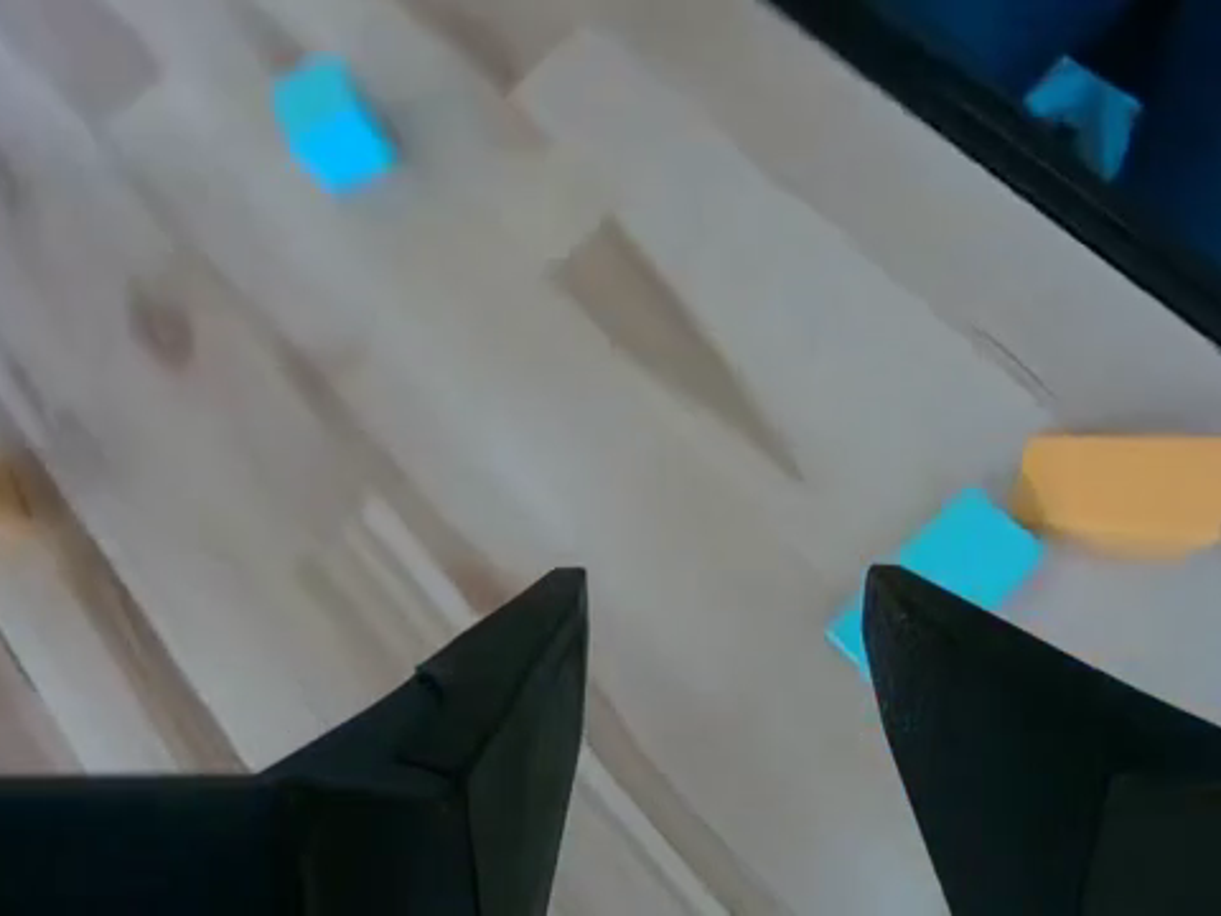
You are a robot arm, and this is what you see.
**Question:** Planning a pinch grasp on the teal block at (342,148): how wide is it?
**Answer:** A gripper closing on the teal block at (342,148) needs an opening of about 1.2 inches.

